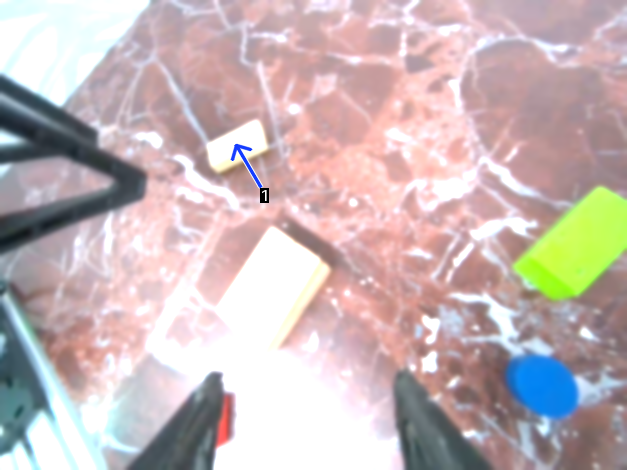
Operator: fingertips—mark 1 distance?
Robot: Looks like 24.1 centimetres.
